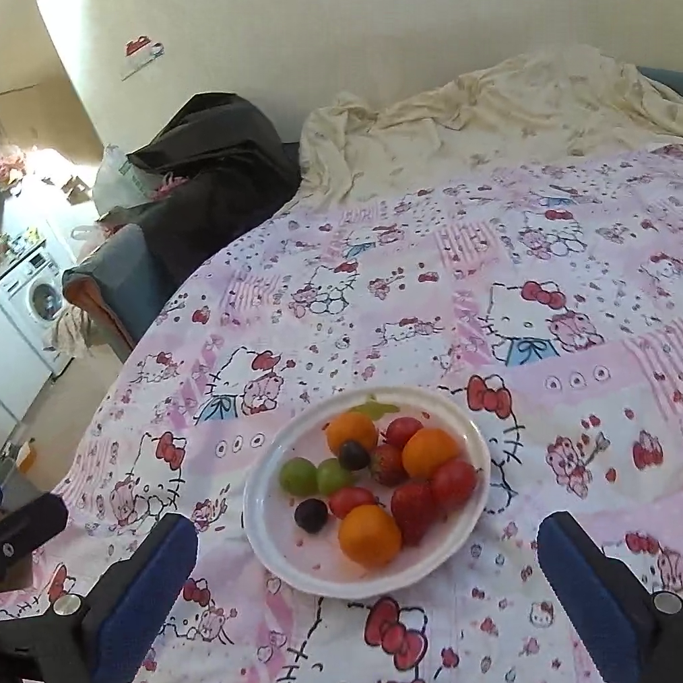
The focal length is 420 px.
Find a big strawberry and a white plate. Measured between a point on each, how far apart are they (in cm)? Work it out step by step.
Big strawberry: at (415, 510), depth ≈ 28.4 cm
White plate: at (310, 562), depth ≈ 29.3 cm
Gap across the image ≈ 8.8 cm
Depth gap = 29.3 - 28.4 = 0.9 cm
Straight-line distance = √(gap across the image² + depth gap²) = √(8.8² + 0.9²) = 8.8 cm
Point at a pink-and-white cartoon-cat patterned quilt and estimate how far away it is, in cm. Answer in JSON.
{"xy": [673, 365], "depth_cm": 28.0}
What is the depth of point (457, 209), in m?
0.636
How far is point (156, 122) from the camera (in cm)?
124.8
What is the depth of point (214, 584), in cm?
29.0
